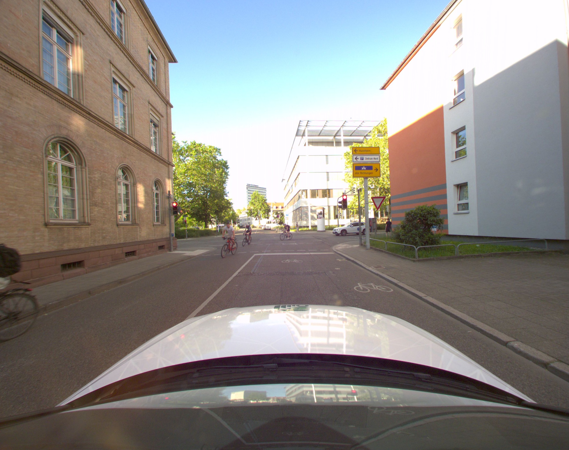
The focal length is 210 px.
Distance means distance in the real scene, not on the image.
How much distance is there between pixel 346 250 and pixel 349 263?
3194 millimetres

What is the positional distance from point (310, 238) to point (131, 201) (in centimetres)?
1497

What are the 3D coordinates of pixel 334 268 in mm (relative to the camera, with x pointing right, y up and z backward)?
(1637, -1552, -7511)

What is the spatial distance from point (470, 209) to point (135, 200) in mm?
16712

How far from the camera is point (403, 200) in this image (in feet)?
51.3

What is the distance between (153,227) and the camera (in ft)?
40.8

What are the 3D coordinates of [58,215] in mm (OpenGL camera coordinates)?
(-7665, 258, -7083)

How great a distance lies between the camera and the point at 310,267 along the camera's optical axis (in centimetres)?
765

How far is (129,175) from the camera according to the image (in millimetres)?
10599

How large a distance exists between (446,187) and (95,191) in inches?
656

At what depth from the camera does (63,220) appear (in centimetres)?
712

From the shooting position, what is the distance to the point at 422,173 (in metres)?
13.6

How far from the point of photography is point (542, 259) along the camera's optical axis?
6517 mm

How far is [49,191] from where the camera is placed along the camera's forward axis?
6.50m

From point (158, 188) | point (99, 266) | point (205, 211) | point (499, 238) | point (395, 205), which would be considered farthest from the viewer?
point (205, 211)

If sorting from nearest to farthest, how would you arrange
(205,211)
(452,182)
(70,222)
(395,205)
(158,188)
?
(70,222), (452,182), (158,188), (395,205), (205,211)

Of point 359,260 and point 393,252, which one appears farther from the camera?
point 393,252

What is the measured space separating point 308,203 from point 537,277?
42.7 metres

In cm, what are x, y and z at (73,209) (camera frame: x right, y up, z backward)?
(-761, 49, -753)

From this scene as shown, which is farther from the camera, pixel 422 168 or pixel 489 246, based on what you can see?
pixel 422 168

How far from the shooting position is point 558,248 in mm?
7451

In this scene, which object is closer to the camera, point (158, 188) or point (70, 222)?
point (70, 222)

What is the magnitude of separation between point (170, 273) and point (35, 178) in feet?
15.1
